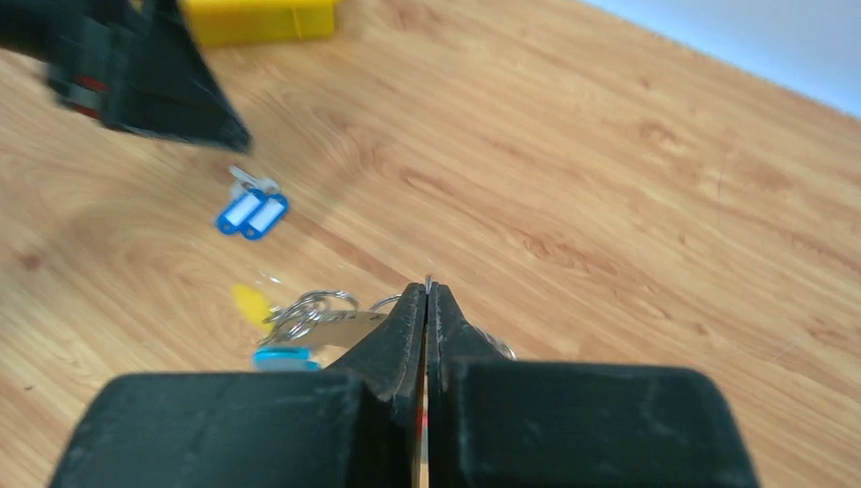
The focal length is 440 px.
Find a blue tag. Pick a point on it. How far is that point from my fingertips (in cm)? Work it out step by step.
Where the fingertips would meet: at (408, 294), depth ≈ 14.9 cm
Blue tag: at (261, 221), depth ≈ 37.5 cm
Ahead = object depth - fingertip depth = 37.5 - 14.9 = 22.6 cm
Right of the fingertips ≈ -13.6 cm
Down from the fingertips ≈ -3.5 cm
Straight-line distance = √(ahead² + right² + down²) = √(22.6² + (-13.6)² + (-3.5)²) = 26.6 cm
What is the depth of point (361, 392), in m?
0.038
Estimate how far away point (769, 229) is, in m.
0.408
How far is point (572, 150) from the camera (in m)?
0.436
